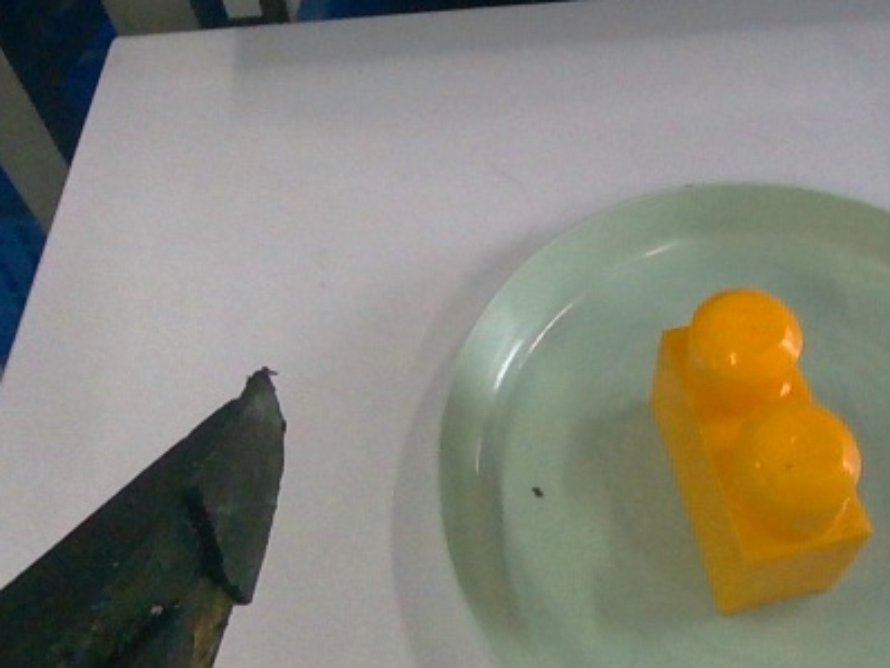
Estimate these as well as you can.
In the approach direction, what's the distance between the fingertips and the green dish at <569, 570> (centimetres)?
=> 7.8 cm.
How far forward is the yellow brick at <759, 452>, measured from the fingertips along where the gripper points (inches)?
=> 2.6 in.
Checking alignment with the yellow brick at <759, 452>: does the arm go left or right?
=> Right.
